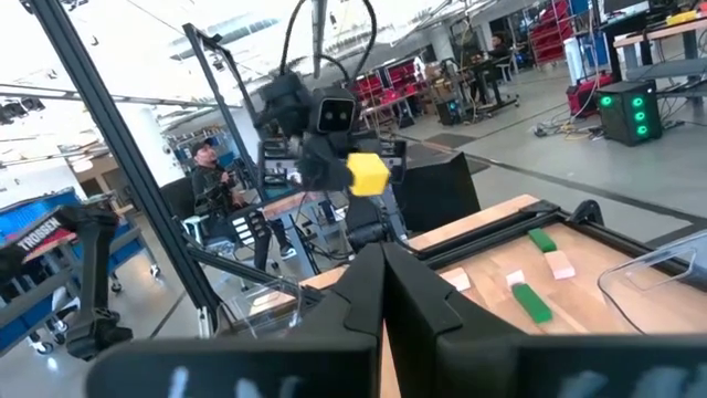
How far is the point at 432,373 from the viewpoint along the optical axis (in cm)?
6.2

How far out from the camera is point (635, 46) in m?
3.44

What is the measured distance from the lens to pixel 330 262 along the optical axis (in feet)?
8.03

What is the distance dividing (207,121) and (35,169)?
77.32 inches

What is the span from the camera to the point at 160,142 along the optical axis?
14.650ft

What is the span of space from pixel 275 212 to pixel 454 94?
14.291 ft

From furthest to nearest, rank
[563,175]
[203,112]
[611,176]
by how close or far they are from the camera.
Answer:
[203,112], [563,175], [611,176]

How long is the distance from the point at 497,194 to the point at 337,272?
8.451 ft

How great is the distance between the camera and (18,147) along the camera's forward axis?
156.26 inches

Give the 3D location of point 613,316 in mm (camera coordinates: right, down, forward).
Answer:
(334, 155, 449)

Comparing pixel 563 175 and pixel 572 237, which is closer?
pixel 572 237

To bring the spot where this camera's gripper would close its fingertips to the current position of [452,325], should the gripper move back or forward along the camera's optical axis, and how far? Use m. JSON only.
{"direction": "back", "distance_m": 0.049}

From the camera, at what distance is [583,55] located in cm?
405.9

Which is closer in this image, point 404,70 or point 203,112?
point 203,112

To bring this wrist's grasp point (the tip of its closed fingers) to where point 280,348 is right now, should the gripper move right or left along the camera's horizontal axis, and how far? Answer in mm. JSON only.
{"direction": "left", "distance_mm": 17}

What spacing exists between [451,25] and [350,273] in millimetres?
5864

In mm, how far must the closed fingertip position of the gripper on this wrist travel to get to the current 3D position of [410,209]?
2662

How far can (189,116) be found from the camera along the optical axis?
4.66m

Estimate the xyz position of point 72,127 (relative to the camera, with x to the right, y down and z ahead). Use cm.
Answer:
(-333.3, -80.8, 420.1)

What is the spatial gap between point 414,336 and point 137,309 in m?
4.28

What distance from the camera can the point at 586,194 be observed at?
2.52m

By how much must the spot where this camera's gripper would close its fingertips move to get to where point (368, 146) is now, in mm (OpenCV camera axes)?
(9, -78, 323)

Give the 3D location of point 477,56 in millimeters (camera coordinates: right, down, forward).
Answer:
(1889, -2078, 5320)

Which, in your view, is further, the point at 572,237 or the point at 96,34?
the point at 96,34

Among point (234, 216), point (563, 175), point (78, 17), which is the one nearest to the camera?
point (234, 216)

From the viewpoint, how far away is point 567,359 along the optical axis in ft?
0.11

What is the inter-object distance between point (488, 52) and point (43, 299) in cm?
610.0
